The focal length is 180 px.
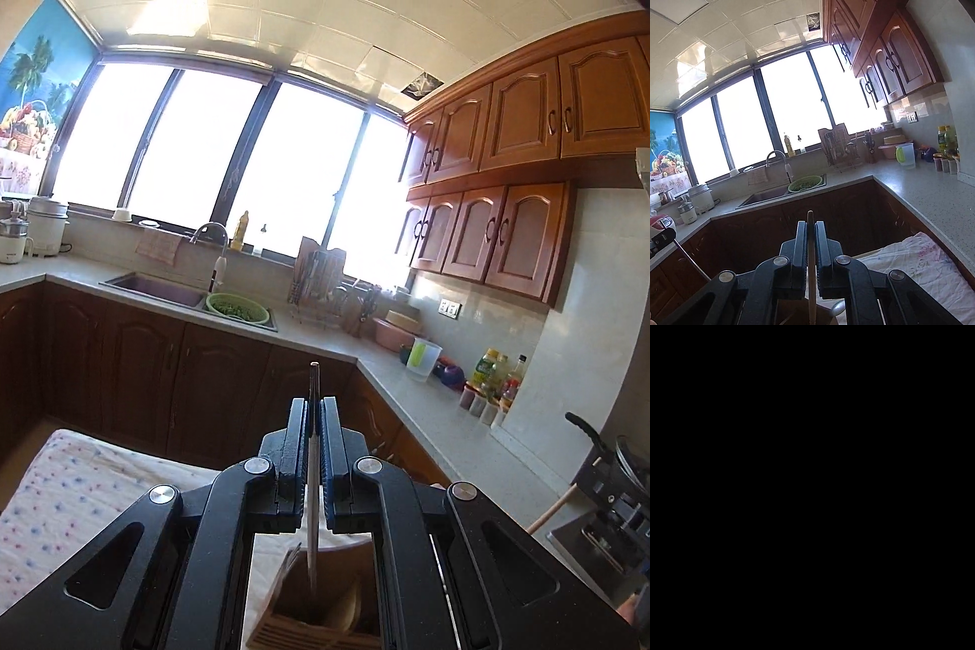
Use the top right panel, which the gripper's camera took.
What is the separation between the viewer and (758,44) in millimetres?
1507

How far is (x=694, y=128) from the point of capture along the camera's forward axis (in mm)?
2026

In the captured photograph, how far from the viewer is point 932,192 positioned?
63.0 cm

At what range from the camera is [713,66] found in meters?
1.549

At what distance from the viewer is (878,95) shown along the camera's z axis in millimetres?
1334

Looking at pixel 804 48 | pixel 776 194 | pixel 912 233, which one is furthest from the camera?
pixel 804 48

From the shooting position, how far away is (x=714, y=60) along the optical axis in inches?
56.57

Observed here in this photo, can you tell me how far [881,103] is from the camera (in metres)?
1.298

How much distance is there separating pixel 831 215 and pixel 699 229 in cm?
109.3

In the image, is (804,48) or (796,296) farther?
(804,48)

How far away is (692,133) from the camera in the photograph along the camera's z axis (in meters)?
2.036

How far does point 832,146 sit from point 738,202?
107.1 centimetres

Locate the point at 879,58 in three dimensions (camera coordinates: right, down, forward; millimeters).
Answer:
(459, -731, 1001)

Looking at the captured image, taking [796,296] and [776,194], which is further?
[776,194]

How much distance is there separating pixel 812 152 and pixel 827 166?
20.9 cm

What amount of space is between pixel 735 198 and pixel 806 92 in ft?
4.818

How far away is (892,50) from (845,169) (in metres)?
1.101

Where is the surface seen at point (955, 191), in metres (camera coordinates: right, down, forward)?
(0.596, 0.101, 0.547)

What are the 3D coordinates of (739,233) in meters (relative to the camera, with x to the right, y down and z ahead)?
(-0.628, 0.599, 1.340)

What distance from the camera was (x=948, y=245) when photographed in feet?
1.084

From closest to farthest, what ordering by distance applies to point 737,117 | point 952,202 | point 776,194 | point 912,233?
point 952,202, point 912,233, point 776,194, point 737,117

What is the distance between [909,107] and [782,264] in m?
1.651

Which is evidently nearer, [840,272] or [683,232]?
[840,272]
